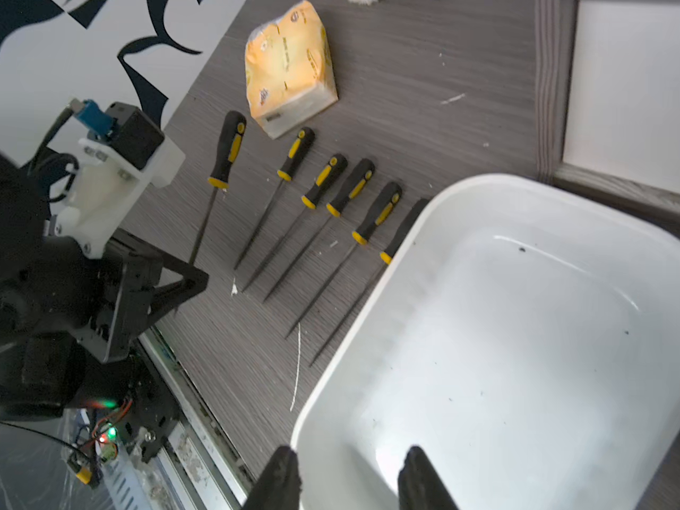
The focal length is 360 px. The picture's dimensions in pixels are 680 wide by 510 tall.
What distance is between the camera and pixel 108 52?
53.9cm

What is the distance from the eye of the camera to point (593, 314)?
0.225 metres

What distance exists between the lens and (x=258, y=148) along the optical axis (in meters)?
0.461

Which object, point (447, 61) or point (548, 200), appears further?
point (447, 61)

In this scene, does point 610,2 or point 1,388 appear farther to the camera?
point 1,388

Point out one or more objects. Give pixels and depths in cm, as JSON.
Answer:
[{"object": "table", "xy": [415, 75], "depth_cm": 37.1}]

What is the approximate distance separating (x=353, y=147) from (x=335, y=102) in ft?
0.213

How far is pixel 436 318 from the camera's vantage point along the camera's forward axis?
0.903ft

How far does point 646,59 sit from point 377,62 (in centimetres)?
30.2

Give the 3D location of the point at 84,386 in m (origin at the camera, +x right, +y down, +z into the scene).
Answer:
(-0.262, 0.127, 0.377)

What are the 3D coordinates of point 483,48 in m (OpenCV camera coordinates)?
(0.139, -0.186, 0.341)

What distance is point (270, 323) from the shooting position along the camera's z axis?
1.204 feet

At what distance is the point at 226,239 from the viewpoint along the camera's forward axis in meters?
0.440

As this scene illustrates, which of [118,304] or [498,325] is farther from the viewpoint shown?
[498,325]

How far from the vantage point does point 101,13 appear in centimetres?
51.4

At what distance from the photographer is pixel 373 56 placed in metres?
0.409

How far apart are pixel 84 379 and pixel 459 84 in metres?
0.466

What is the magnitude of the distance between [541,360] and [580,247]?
74mm
